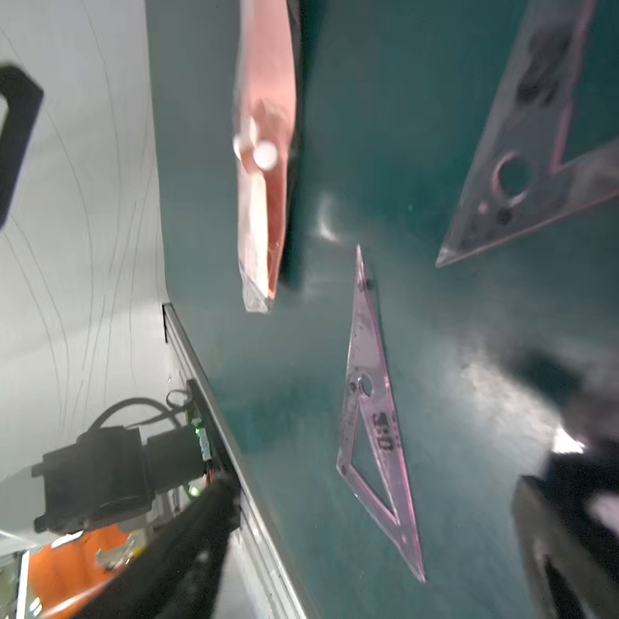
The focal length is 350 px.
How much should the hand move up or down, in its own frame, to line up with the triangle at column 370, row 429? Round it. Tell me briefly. Shift 3 cm down.
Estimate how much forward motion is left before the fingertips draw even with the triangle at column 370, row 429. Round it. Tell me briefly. About 6 cm.
